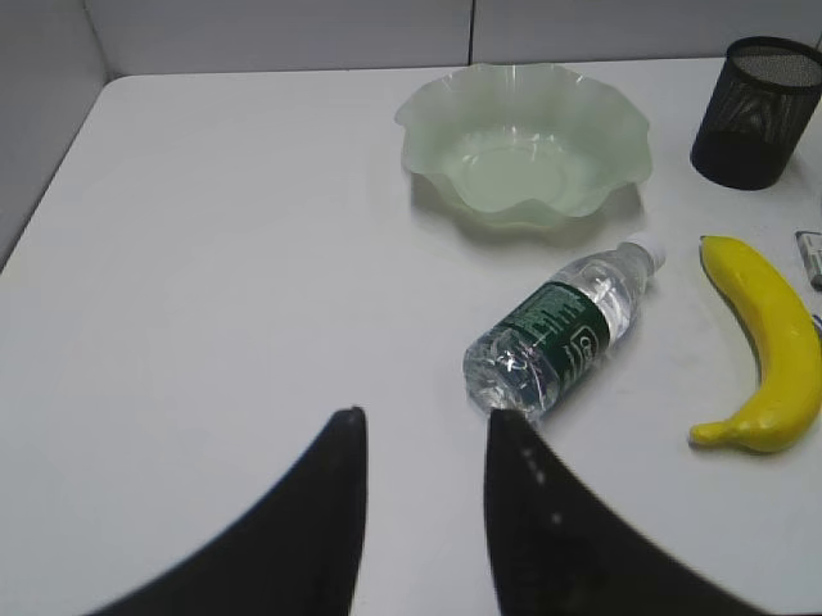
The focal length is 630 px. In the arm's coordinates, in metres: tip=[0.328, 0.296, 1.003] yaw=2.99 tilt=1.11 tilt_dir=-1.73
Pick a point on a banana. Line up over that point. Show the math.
Banana: at (771, 339)
Where the gripper would land: below the image
Error right in the image ≈ 0.228 m
Error up in the image ≈ 0.194 m
Image right, in the arm's axes = (cos(yaw), sin(yaw)) = (cos(2.99), sin(2.99)) = (-0.989, 0.151)
Image up, in the arm's axes = (-sin(yaw), cos(yaw)) = (-0.151, -0.989)
Move = error right · image right + error up · image up = 0.228 · (-0.989, 0.151) + 0.194 · (-0.151, -0.989) = (-0.255, -0.157) m
Target = tip + move = (0.328, 0.296) + (-0.255, -0.157) = (0.073, 0.139) m
Length of the move = √((-0.255)² + (-0.157)²) = 0.299 m
Already lined up (within 0.02 m)? 0.299 ≥ 0.02, so no
